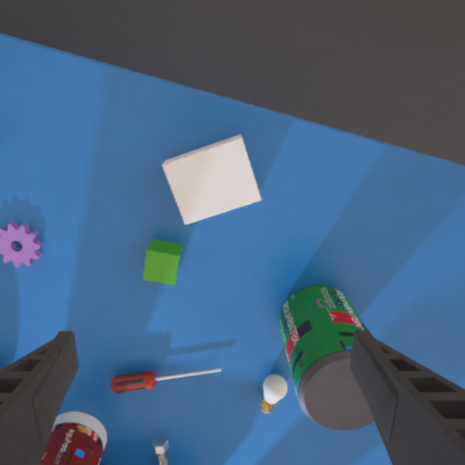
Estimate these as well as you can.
### how far away is the cube seen at (162, 262) from the camera in this shot
34.8 centimeters.

### Estimate how far the screwdriver sits to the left or right of the gripper tips.
Left by 6.9 centimeters.

### distance left right from fingers to the can seen at (324, 356)?
Right by 8.1 centimeters.

### how much to move the arm left or right and up or down so it lines up with the bolt
Left by 5.6 centimeters and down by 29.1 centimeters.

